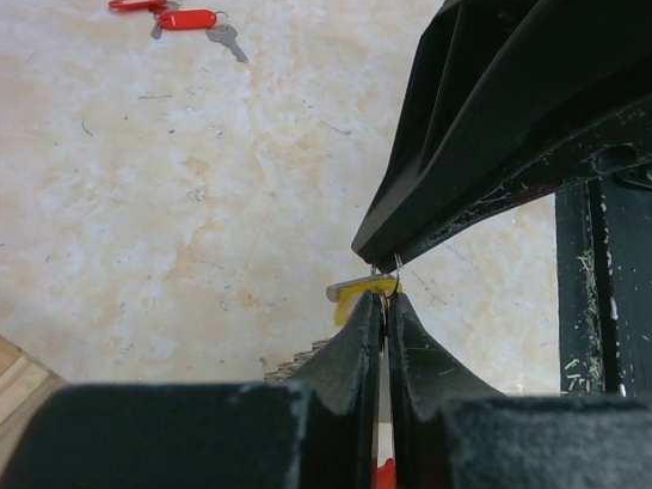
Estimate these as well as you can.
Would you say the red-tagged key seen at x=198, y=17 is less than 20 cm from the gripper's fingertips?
No.
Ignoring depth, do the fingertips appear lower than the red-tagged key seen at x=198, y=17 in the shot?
Yes.
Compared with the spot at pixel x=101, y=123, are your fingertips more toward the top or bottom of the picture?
Bottom.
